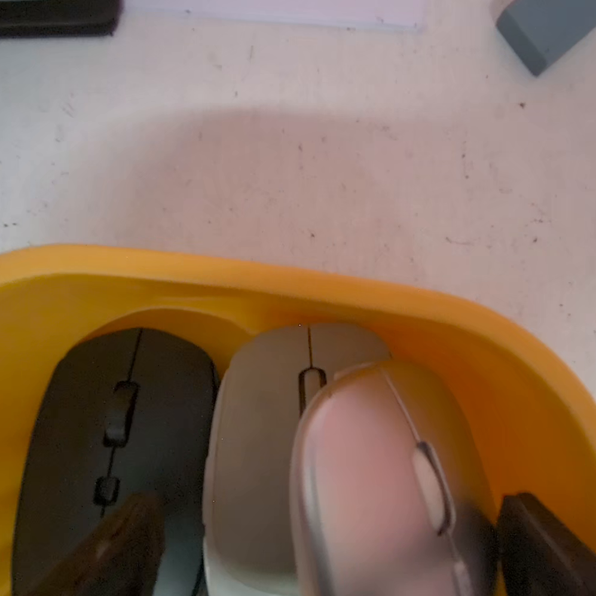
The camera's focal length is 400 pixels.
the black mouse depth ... 112 mm
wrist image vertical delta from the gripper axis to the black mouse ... up 6 mm
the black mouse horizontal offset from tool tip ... left 60 mm
